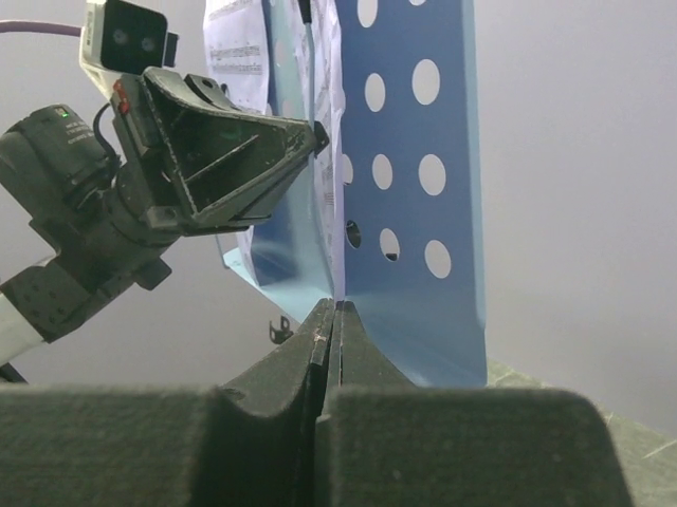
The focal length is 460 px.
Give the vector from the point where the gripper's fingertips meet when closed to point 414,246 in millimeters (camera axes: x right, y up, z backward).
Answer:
(39, 21, -82)

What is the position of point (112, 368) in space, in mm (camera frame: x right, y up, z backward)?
(-409, -208, -842)

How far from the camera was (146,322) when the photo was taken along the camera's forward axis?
0.86 metres

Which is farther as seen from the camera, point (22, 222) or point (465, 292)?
point (22, 222)

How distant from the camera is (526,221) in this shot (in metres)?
0.76

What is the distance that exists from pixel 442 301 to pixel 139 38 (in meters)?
0.25

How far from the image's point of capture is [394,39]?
0.21 metres

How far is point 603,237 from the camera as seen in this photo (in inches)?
25.79

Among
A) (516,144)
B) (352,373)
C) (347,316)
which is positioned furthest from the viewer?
(516,144)

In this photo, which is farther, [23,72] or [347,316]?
[23,72]

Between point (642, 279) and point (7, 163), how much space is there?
2.392 ft

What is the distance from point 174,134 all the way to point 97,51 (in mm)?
76

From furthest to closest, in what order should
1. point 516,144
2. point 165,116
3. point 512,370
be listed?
point 512,370, point 516,144, point 165,116

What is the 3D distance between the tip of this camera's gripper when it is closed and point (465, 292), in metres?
0.09

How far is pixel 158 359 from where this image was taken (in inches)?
34.93

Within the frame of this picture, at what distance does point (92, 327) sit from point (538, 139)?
0.80m

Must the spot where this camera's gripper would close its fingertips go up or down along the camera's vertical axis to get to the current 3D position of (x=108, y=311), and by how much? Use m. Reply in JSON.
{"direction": "down", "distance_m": 0.084}

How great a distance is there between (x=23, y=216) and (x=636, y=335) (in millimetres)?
980

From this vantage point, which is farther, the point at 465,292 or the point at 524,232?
the point at 524,232

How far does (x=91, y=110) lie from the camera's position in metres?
0.79

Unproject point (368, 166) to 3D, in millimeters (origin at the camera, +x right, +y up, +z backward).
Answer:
(16, 47, -246)

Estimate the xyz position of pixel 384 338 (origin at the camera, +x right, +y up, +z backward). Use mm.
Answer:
(26, -48, -260)

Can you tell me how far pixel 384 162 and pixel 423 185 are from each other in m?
0.03

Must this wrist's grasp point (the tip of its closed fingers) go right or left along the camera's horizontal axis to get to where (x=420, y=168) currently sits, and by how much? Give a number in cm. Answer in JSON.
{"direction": "right", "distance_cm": 4.0}

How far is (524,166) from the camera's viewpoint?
0.72 meters

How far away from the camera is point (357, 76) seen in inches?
9.29

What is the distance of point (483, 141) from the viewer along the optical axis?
0.77 m
